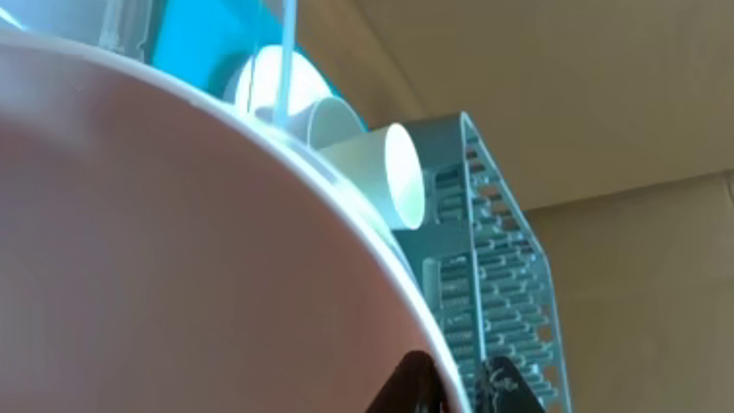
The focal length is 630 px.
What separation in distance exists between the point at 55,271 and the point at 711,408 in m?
1.147

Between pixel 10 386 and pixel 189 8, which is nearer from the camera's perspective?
pixel 10 386

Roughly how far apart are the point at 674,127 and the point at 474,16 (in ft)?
1.421

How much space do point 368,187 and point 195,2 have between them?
6.42 inches

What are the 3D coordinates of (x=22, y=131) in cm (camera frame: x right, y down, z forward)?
(-6.2, -1.4, 12.3)

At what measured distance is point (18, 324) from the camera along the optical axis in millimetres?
141

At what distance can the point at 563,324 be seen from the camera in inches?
46.11

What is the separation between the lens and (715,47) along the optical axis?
2.527ft

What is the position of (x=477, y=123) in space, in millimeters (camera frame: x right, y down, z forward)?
(170, -126, 945)

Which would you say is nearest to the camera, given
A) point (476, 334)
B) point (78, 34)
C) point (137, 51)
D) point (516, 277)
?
point (78, 34)

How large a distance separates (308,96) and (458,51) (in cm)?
36.2

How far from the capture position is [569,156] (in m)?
1.037

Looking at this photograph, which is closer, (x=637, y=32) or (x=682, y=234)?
(x=637, y=32)

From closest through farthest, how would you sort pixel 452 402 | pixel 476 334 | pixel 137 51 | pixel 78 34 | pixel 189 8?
pixel 452 402, pixel 78 34, pixel 137 51, pixel 189 8, pixel 476 334

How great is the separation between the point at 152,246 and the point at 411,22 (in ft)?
2.170

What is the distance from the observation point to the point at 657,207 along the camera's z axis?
45.70 inches

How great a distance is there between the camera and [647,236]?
1157 mm

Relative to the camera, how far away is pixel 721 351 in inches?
41.08

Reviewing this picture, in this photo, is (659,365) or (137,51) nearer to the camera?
(137,51)

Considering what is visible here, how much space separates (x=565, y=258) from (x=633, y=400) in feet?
0.931

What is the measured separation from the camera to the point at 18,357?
5.59 inches

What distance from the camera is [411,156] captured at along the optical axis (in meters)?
0.470

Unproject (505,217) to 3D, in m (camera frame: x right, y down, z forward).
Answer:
(0.201, 0.016, 0.901)
